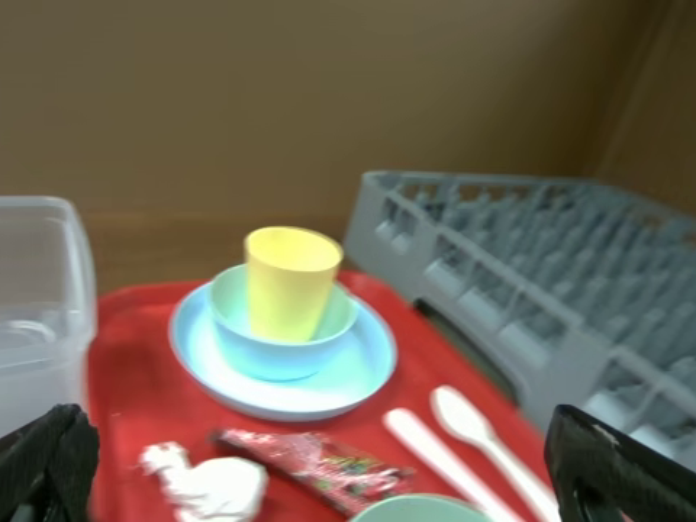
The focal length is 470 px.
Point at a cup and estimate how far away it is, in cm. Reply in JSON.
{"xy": [293, 254], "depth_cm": 38.5}
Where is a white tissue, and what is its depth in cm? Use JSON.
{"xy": [215, 490], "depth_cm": 24.8}
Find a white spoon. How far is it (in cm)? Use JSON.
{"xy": [463, 421], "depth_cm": 35.6}
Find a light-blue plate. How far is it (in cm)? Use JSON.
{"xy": [322, 396], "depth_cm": 35.6}
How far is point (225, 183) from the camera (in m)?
0.625
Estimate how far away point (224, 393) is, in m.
0.326
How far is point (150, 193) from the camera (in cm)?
58.8
